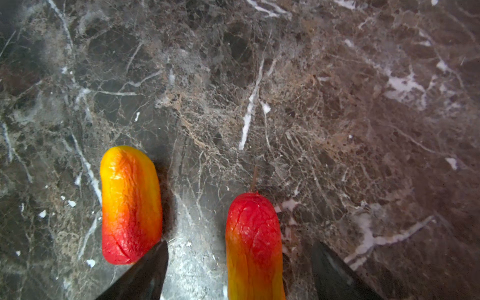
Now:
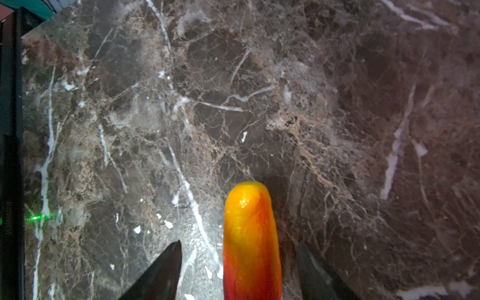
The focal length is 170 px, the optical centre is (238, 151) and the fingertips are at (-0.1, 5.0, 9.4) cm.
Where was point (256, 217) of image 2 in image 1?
[122, 172]
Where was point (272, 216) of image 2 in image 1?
[152, 175]
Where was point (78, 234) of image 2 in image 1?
out of view
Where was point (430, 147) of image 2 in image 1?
[272, 105]
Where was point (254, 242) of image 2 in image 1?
[120, 191]
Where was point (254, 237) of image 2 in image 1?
[121, 187]
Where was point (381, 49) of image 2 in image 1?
[241, 34]
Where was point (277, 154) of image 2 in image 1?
[163, 127]
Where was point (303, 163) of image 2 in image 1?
[183, 131]
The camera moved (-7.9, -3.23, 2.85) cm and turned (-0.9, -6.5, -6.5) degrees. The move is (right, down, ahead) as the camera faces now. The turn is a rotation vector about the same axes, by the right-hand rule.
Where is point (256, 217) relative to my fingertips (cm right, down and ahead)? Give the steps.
Match in image 1: (122, 172)
Lens distortion: small
Without the rotation = (122, 172) rotated by (0.9, 6.5, 6.5) degrees = (147, 157)
Disparity in x = 147 − 256 = -109 px
Pixels from centre = 147 − 238 = -91 px
Depth = (focal length × move right − pixels from centre × move ahead) ÷ disparity = (170 × (-7.9) − (-91) × 2.85) ÷ (-109) = (-1343 − (-259.35)) ÷ (-109) = -1083.65 ÷ (-109) = 9.9 cm
Right of the camera ≈ 1.1 cm
Down from the camera ≈ 3.6 cm
Offset = (right, down, depth) − fingertips = (1.1, 3.6, 9.9) − (-0.1, 5.0, 9.4) = (1.2, -1.4, 0.5) cm
Between the fingers? maybe
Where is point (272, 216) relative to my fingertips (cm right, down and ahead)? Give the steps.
Match in image 1: (152, 175)
Lens distortion: small
Without the rotation = (152, 175) rotated by (0.9, 6.5, 6.5) degrees = (173, 163)
Disparity in x = 173 − 272 = -99 px
Pixels from centre = 173 − 238 = -65 px
Depth = (focal length × move right − pixels from centre × move ahead) ÷ disparity = (170 × (-7.9) − (-65) × 2.85) ÷ (-99) = (-1343 − (-185.25)) ÷ (-99) = -1157.75 ÷ (-99) = 11.7 cm
Right of the camera ≈ 2.3 cm
Down from the camera ≈ 4.2 cm
Offset = (right, down, depth) − fingertips = (2.3, 4.2, 11.7) − (-0.1, 5.0, 9.4) = (2.4, -0.8, 2.3) cm
Between the fingers? no
